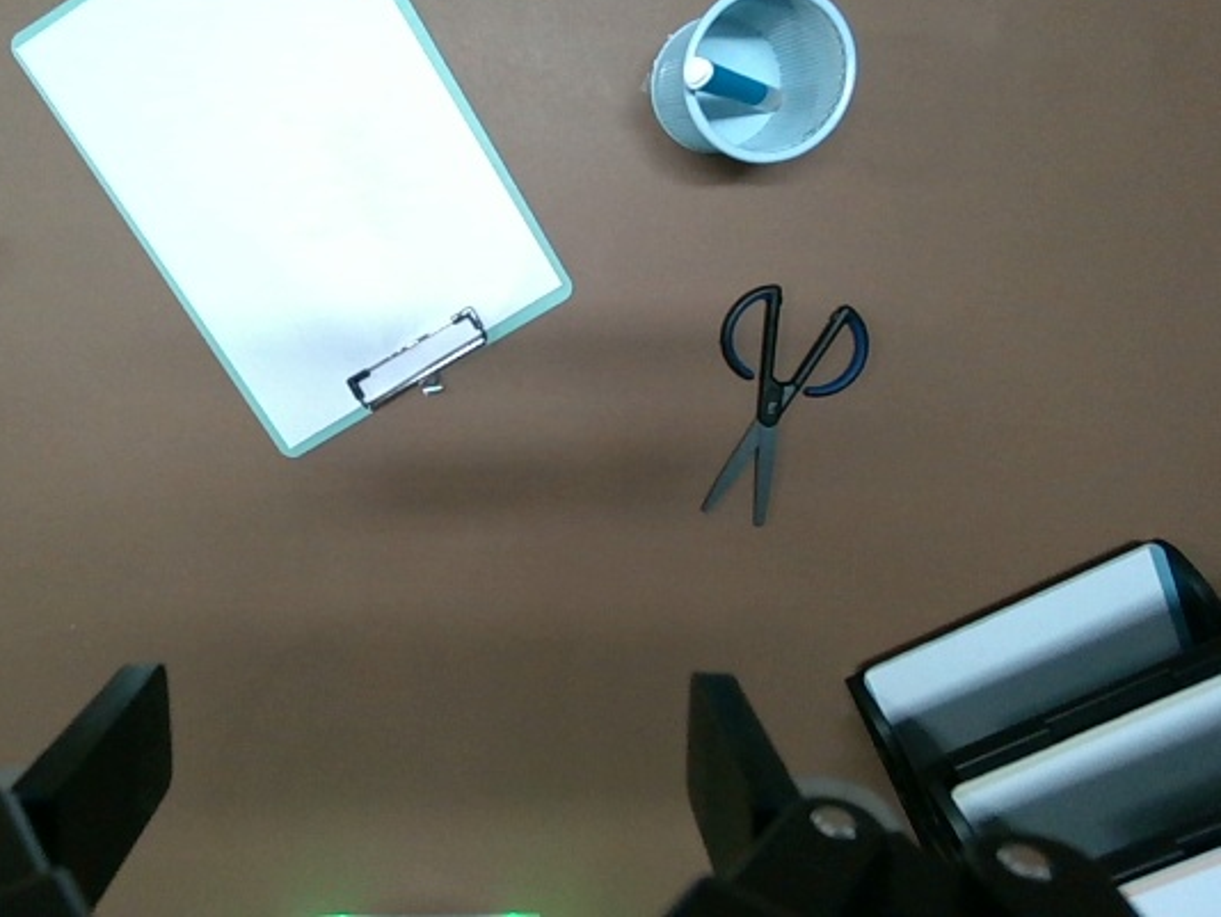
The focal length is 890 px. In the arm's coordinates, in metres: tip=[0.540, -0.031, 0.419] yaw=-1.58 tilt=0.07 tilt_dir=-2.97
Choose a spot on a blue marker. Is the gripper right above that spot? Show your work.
Blue marker: at (705, 76)
Where the gripper would land: (462, 345)
Offset right in the picture ~ 0.124 m
Offset up in the picture ~ 0.148 m
Picture right, in the arm's axes = (cos(yaw), sin(yaw)) = (cos(-1.58), sin(-1.58)) = (-0.009, -1.000)
Picture up, in the arm's axes = (-sin(yaw), cos(yaw)) = (1.000, -0.009)
Move = offset right * picture right + offset up * picture up = 0.124 * (-0.009, -1.000) + 0.148 * (1.000, -0.009) = (0.147, -0.125) m
New position = tip + move = (0.540, -0.031) + (0.147, -0.125) = (0.687, -0.156) m
Length of the move = sqrt(0.147**2 + (-0.125)**2) = 0.193 m
Lined up (within 0.02 m)? 0.193 >= 0.02, so no
